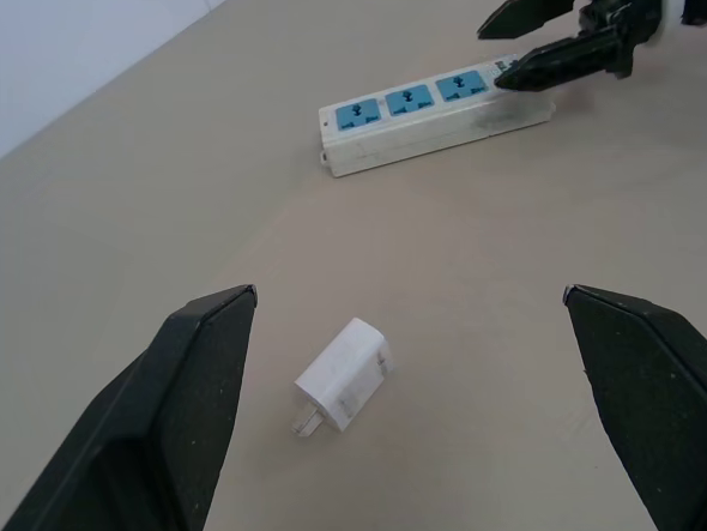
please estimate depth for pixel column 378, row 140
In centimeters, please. I'd estimate 35.6 centimeters.
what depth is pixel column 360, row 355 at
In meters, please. 0.231 meters or so.
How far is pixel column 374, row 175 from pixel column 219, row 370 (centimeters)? The distance is about 29.6 centimeters.
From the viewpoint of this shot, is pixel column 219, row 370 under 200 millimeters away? yes
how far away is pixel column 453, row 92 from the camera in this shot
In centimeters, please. Depth: 35.5 centimeters.
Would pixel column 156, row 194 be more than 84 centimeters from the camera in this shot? no
